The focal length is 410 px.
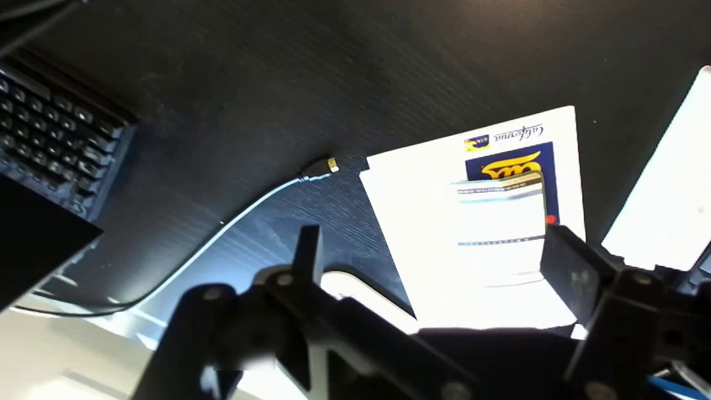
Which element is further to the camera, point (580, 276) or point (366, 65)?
point (366, 65)

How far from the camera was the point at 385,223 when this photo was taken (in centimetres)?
49.5

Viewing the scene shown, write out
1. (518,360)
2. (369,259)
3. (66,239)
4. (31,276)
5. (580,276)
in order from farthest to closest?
(369,259) > (66,239) > (31,276) > (580,276) > (518,360)

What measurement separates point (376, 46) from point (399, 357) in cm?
37.9

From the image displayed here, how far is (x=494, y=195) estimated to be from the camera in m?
0.46

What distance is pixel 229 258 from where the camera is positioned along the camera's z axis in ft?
1.82

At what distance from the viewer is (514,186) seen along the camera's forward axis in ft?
1.47

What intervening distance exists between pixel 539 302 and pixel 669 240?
157mm

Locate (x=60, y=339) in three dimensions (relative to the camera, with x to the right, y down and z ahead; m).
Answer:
(-0.517, 0.239, 0.708)

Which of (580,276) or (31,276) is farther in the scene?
(31,276)

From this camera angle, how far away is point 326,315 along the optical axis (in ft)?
0.30

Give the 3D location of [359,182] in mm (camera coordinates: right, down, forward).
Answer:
(1, -22, 479)

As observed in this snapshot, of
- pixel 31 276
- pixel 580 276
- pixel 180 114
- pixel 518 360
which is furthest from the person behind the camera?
pixel 180 114

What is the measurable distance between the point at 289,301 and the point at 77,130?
1.533 feet

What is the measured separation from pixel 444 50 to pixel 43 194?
49.0cm

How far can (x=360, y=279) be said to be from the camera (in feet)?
1.78

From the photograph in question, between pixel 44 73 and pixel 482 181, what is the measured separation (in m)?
0.50

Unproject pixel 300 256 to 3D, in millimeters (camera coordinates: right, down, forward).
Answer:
(-18, 18, 131)

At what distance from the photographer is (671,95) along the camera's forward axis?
0.39 metres

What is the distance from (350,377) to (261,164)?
0.41m

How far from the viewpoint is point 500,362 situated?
0.287 feet

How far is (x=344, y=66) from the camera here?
422 millimetres
